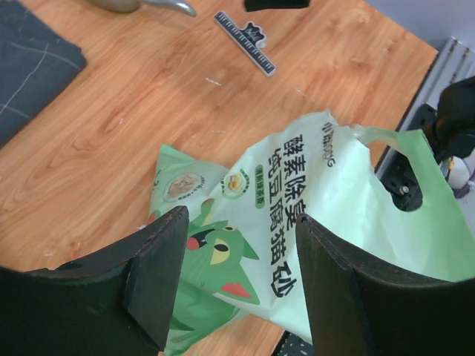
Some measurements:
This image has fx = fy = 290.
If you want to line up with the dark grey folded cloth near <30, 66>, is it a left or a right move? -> I'd say left.
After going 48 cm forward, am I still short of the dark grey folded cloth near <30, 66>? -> No.
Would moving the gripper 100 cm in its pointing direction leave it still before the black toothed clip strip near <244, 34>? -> No.
